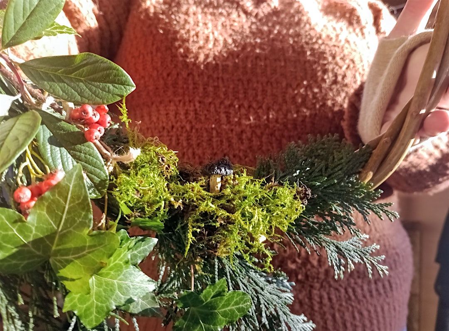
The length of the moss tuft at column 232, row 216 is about 7.8 centimetres.
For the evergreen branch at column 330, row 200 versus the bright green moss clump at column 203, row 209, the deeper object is the evergreen branch.
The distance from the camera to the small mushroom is 26.4 centimetres.
